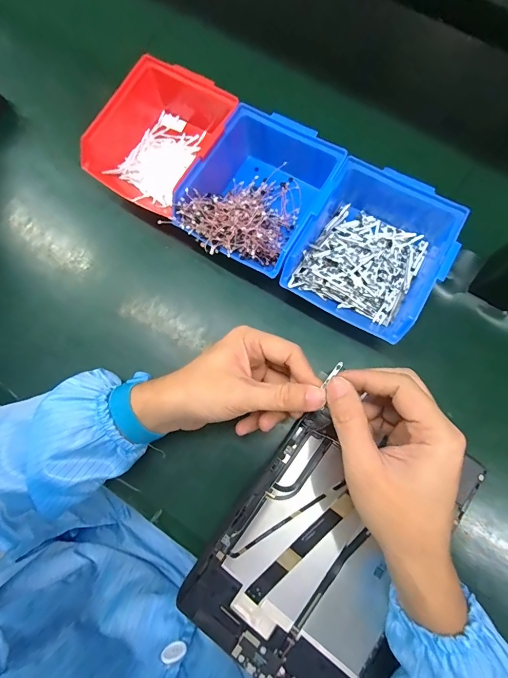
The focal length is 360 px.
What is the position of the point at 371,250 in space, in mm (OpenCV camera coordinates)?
(121, -91, 371)

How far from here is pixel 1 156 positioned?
16.99 inches

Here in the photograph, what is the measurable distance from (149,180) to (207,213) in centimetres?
10.1

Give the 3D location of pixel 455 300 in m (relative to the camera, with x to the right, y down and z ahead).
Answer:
(0.208, -0.040, 0.369)

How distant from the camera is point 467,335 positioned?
1.202 ft

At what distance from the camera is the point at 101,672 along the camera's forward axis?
252 mm

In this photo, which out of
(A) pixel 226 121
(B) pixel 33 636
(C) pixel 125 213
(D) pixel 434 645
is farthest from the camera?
(C) pixel 125 213

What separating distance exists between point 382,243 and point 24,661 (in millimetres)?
445

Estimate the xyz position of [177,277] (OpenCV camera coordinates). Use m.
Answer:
(-0.083, -0.067, 0.390)

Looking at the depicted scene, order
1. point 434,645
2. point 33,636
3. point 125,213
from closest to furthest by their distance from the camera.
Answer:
1. point 434,645
2. point 33,636
3. point 125,213

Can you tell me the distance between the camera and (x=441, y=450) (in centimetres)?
21.5

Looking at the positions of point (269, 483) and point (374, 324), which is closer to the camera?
point (269, 483)

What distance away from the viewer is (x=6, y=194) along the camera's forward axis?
0.427 meters

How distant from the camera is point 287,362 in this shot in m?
0.276

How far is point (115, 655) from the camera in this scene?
0.277 m

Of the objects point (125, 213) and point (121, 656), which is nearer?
point (121, 656)

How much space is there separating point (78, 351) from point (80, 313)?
1.61 inches

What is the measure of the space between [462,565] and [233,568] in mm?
210

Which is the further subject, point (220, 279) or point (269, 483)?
point (220, 279)

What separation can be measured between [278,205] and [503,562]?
1.310 ft

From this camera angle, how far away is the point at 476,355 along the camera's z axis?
36.4 cm

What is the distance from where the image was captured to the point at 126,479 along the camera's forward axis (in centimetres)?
33.6

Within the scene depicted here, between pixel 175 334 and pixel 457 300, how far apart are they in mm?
293
